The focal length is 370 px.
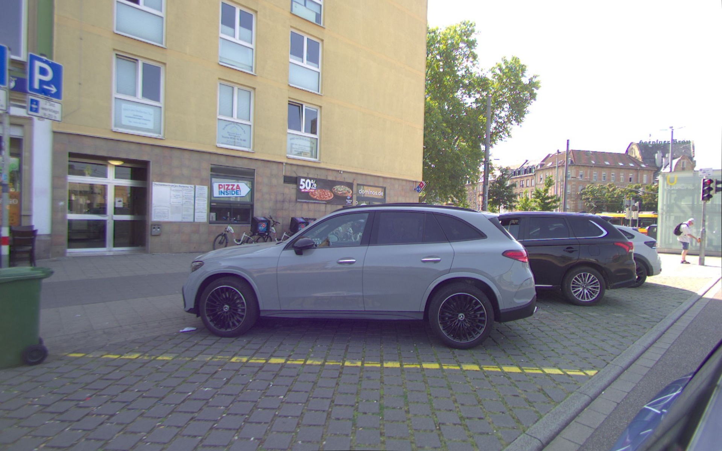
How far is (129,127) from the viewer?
36.4 ft

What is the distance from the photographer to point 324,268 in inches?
177

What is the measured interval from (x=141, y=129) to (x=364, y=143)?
29.8 ft

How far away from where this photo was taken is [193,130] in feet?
39.8

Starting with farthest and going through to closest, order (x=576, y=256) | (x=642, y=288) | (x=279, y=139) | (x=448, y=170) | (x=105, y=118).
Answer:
(x=448, y=170)
(x=279, y=139)
(x=105, y=118)
(x=642, y=288)
(x=576, y=256)

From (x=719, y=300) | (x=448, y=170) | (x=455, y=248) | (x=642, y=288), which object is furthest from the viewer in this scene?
(x=448, y=170)

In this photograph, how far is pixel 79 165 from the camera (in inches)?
541

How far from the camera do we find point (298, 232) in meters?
4.69

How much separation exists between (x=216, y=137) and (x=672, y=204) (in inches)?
888

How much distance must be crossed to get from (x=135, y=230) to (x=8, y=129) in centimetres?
559

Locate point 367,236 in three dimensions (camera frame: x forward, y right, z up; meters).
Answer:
(4.60, 0.14, -0.19)

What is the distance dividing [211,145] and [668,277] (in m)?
14.1

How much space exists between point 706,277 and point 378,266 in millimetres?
10829

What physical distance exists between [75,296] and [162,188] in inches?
234

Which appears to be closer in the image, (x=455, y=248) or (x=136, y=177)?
(x=455, y=248)

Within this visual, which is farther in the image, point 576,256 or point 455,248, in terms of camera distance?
point 576,256

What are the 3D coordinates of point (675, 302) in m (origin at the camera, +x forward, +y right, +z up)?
(6.96, 5.96, -1.45)

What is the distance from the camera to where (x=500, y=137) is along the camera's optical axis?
1566 inches

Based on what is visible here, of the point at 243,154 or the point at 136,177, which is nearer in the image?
the point at 243,154

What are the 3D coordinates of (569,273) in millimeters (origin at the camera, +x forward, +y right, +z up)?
(6825, 3895, -928)

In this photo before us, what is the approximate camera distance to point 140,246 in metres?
12.5

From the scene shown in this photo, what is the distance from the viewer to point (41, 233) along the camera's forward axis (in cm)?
981

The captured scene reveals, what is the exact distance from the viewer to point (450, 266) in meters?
4.31
